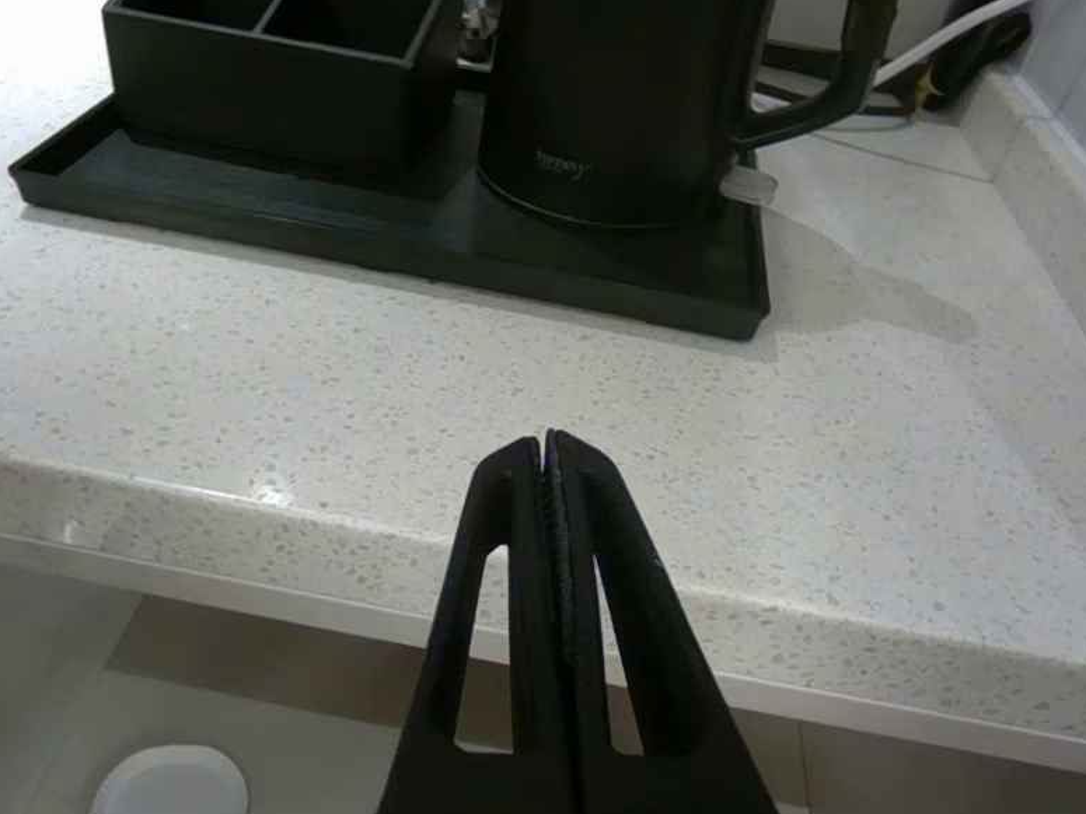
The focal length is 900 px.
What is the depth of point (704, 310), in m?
0.395
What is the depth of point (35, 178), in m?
0.403
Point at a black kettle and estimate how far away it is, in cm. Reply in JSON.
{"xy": [625, 118], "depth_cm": 41.7}
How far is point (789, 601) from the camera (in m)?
0.293
